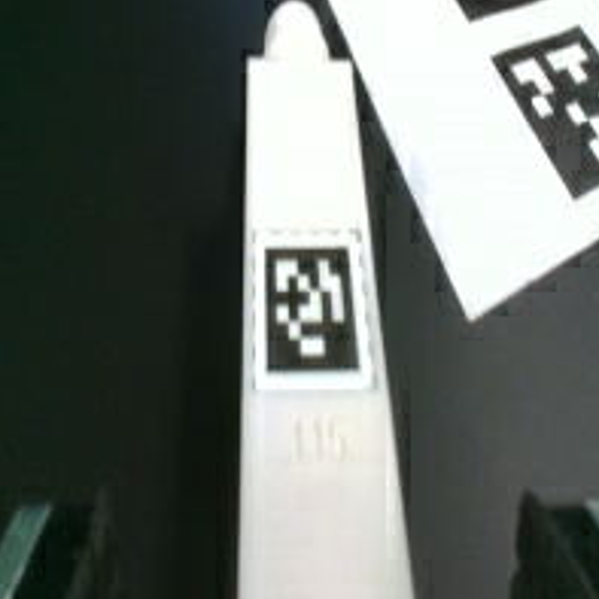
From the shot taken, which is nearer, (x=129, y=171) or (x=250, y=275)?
(x=250, y=275)

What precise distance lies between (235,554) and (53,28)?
14.8cm

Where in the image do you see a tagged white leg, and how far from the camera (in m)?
(320, 348), 0.104 m

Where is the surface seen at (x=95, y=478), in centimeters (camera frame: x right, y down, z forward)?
(-5.3, 2.6, 12.4)

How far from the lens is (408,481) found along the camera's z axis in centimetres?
12.8

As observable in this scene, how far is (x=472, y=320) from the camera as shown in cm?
14.8

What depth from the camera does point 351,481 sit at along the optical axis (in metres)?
0.093

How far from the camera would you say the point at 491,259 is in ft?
0.517

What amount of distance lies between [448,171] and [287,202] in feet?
0.252

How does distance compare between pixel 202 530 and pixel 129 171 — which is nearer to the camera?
pixel 202 530

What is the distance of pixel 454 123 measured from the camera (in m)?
0.182

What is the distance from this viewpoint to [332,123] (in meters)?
0.134

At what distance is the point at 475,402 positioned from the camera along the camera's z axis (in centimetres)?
13.8

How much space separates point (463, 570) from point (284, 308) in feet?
0.192

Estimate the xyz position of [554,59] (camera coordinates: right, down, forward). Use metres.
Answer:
(0.105, -0.056, 0.199)

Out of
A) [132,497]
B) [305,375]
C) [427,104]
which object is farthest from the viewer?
[427,104]

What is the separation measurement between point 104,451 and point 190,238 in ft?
0.154

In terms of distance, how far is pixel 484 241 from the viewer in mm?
160
